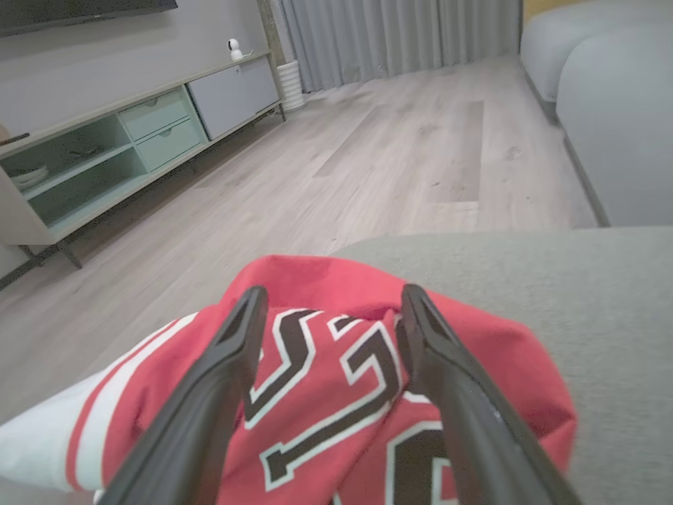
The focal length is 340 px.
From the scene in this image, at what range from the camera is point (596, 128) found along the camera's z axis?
803 millimetres

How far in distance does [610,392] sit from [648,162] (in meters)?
0.568

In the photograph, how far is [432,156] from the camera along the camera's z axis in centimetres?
148.8

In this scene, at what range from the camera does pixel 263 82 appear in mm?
2464

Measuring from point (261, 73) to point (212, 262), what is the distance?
5.915ft

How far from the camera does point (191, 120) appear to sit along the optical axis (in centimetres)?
188.1

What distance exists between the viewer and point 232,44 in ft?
7.768

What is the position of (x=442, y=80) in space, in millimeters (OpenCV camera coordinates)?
(807, -1315, 2667)

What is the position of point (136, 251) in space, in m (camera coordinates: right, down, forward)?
(-0.815, -0.004, 1.383)

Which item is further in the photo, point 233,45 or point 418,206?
point 233,45

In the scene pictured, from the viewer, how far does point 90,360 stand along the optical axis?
88.8 centimetres

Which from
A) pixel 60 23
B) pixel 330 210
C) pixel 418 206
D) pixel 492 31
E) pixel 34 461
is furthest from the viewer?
pixel 492 31

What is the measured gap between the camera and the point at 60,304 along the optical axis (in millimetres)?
1172

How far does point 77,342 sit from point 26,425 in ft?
3.567

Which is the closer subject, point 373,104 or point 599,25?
point 599,25

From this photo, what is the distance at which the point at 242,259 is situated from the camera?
113.8 cm

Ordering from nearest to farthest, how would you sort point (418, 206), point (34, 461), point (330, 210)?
1. point (34, 461)
2. point (418, 206)
3. point (330, 210)

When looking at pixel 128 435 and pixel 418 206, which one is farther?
pixel 418 206

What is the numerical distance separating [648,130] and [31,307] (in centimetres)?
181.4

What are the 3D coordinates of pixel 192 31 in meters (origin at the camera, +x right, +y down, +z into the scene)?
(-0.965, -1.480, 2.313)

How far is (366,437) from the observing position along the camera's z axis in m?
0.108

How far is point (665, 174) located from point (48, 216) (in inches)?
78.06

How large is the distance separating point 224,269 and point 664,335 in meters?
1.072
